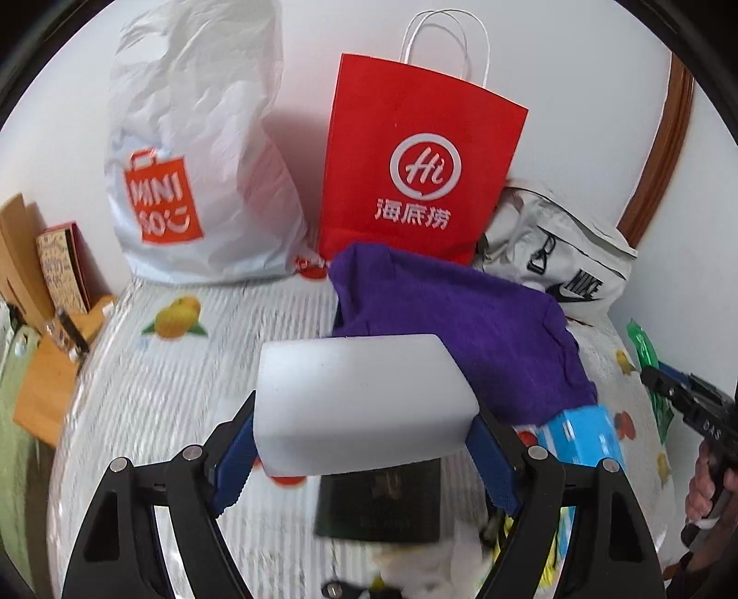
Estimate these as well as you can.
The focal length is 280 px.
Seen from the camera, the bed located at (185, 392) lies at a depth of 22.4cm.
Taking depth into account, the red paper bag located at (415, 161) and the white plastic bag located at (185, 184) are 24.2cm apart.
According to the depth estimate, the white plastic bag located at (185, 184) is 18.9cm from the camera.
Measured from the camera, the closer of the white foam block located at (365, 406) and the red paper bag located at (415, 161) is the white foam block.
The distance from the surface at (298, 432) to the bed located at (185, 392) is 21.0cm.
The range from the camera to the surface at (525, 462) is 6.4cm.
